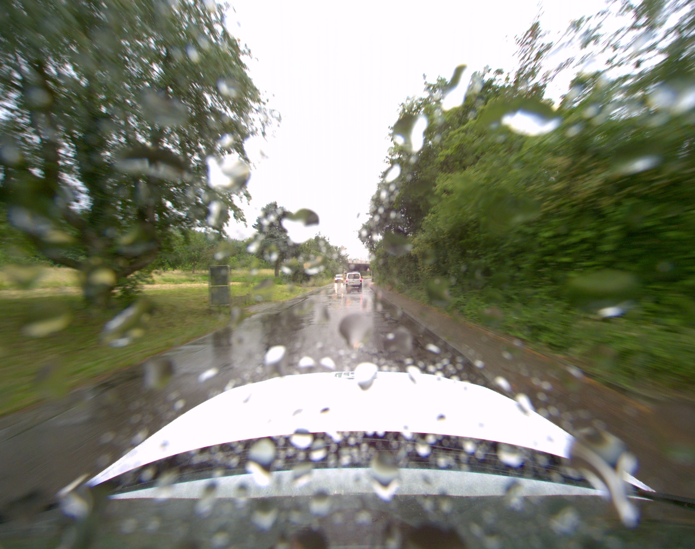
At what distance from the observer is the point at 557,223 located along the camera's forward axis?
465 cm

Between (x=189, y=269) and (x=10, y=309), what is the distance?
151 ft

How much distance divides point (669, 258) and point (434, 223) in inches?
265

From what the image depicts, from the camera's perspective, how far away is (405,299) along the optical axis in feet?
45.4

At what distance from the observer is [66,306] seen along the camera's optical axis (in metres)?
7.71

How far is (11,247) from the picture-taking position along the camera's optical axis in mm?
9491

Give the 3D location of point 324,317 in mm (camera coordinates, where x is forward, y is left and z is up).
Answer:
(9571, 1021, -1628)

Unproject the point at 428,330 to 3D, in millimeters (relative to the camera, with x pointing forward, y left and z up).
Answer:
(6700, -1952, -1452)

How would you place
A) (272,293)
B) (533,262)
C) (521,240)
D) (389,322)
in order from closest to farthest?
(533,262) → (521,240) → (389,322) → (272,293)

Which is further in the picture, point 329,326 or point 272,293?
point 272,293

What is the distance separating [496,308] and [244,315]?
30.0 feet

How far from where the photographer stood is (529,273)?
5.70 m

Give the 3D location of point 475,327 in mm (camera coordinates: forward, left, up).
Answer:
(6347, -3012, -1325)

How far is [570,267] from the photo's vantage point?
4509mm

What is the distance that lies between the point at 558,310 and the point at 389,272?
66.5 feet

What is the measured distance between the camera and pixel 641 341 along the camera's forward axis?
123 inches

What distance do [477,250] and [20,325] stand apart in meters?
11.6

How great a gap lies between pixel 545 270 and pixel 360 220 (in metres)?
19.1

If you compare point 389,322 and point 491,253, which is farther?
point 389,322

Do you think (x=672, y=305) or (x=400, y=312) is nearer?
(x=672, y=305)

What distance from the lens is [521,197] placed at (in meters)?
5.79

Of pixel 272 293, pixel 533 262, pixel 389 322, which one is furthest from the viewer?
pixel 272 293

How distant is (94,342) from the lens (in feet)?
19.3
